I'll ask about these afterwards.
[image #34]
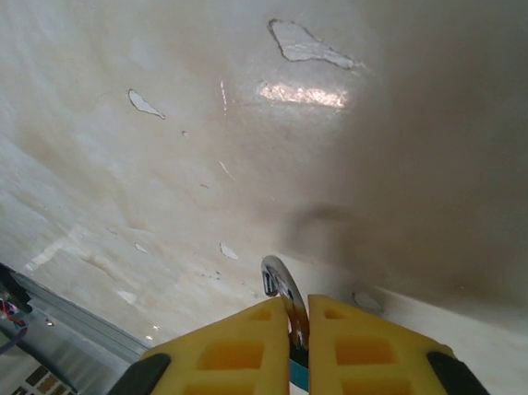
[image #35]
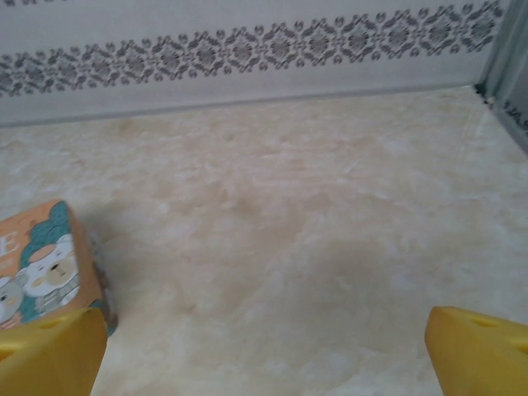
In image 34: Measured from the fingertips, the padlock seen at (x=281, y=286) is 1.0 centimeters away.
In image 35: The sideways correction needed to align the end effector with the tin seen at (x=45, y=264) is 18.0 centimeters to the left.
